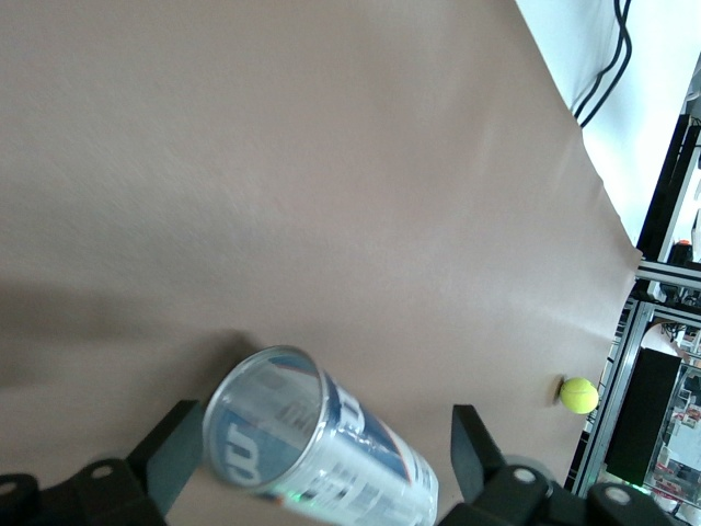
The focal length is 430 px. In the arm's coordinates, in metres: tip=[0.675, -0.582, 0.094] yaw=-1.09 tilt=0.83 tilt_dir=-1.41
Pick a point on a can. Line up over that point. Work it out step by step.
Can: pixel (318, 444)
Spot straight below the gripper: (204, 346)
Offset right in the image ≈ 0.008 m
Offset up in the image ≈ -0.022 m
Image right, in the arm's axes = (cos(yaw), sin(yaw)) = (cos(-1.09), sin(-1.09)) = (0.462, -0.887)
Image up, in the arm's axes = (-sin(yaw), cos(yaw)) = (0.887, 0.462)
Move = offset right × image right + offset up × image up = 0.008 × (0.462, -0.887) + (-0.022) × (0.887, 0.462) = (-0.016, -0.017) m
Target = tip + move = (0.675, -0.582) + (-0.016, -0.017) = (0.659, -0.599) m
Length of the move = √((-0.016)² + (-0.017)²) = 0.023 m
Lined up to begin with (within 0.02 m)? 0.023 ≥ 0.02, so no
